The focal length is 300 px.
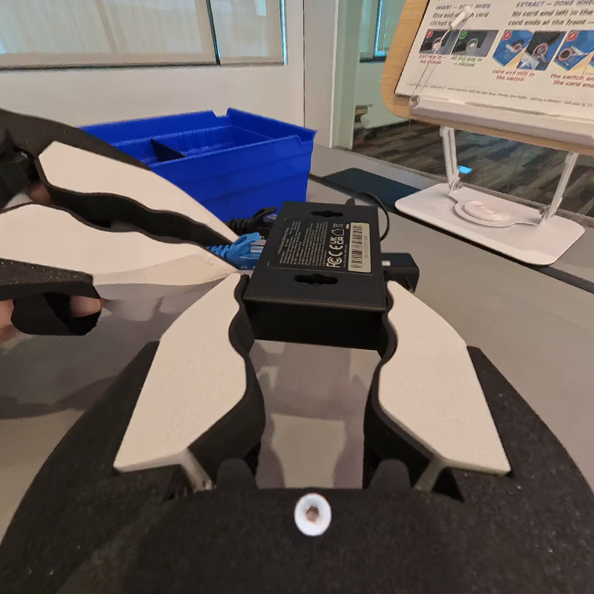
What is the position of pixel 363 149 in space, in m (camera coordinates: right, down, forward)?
(0.814, -1.733, 3.551)

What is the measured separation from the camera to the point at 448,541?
0.142 ft

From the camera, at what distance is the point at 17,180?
0.455 ft

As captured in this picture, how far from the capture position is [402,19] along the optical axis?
37.6 cm

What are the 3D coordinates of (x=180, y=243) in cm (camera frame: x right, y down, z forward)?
(-4.9, -2.3, 13.4)

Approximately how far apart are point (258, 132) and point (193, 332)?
0.475m

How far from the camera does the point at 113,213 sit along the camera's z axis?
0.146 m

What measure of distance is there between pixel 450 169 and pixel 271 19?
3344 millimetres

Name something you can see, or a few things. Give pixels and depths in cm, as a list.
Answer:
- white document stand (492, 226): 40.2 cm
- blue bin (236, 164): 34.8 cm

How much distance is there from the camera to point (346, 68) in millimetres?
3123

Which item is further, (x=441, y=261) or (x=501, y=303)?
(x=441, y=261)

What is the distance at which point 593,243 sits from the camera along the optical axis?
37.3 centimetres

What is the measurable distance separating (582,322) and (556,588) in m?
0.325

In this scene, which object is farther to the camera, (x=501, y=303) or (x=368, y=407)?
(x=501, y=303)

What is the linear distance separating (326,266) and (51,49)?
9.725ft

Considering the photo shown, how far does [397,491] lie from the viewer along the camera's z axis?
50 millimetres

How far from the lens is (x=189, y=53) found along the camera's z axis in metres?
2.558

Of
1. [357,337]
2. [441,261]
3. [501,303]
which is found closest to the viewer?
[357,337]
